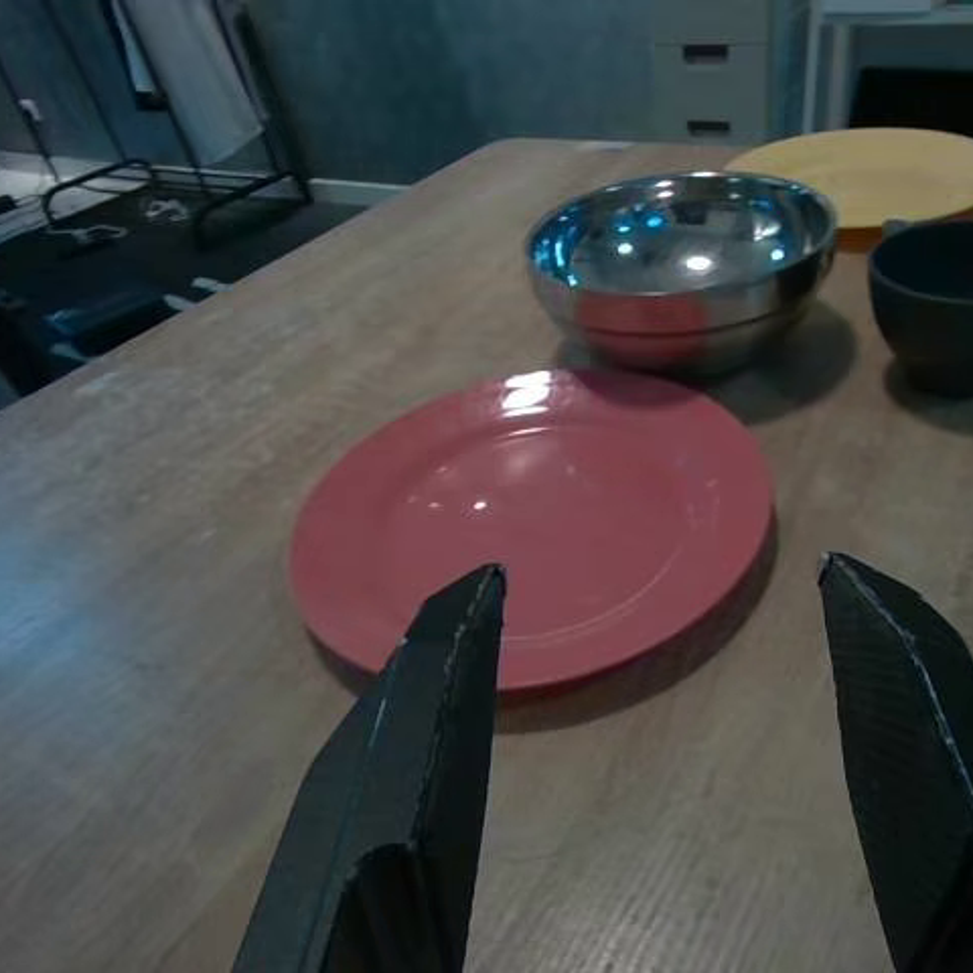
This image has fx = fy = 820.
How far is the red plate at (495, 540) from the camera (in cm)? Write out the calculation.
True span ≈ 20.5 cm
Opposite edges: (294, 594), (766, 468)
Span in pixels = sqrt((766 - 294)^2 + (594 - 468)^2) = 489 px
Depth = focal length * true span / span in pixels = 820 * 20.5 / 489 = 34.4 cm
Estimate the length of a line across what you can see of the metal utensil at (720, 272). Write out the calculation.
True span ≈ 15.1 cm
Opposite edges: (530, 272), (826, 272)
Span in pixels = 826 - 530 = 296 px
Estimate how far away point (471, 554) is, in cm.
35.3
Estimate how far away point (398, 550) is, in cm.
35.9
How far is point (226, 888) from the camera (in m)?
0.252
